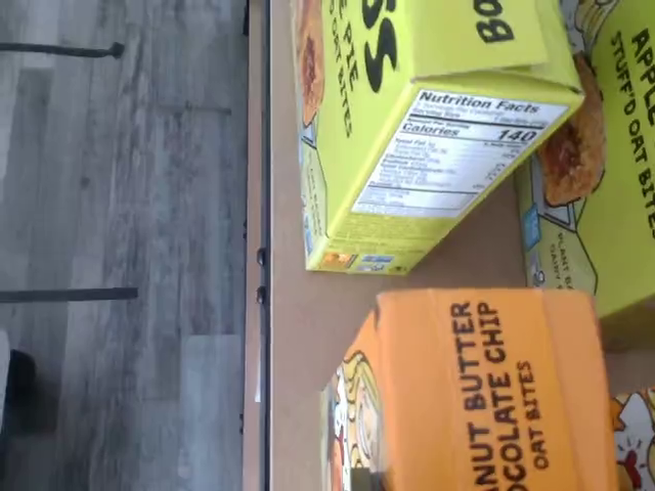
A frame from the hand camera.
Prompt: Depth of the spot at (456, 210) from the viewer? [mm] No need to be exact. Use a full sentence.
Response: The depth at the spot at (456, 210) is 220 millimetres.

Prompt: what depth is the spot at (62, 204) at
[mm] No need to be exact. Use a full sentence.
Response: Seen from the camera, the spot at (62, 204) lies at a depth of 1030 millimetres.

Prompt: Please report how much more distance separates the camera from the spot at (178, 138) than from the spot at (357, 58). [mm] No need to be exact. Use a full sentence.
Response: Compared with the spot at (357, 58), the spot at (178, 138) is farther from the lens by 908 millimetres.

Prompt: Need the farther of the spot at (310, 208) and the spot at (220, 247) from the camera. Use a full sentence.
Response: Comparing the spot at (220, 247) and the spot at (310, 208), the more distant object is the spot at (220, 247).

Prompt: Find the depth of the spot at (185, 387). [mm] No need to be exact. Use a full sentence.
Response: Relative to the camera, the spot at (185, 387) sits at a depth of 950 millimetres.

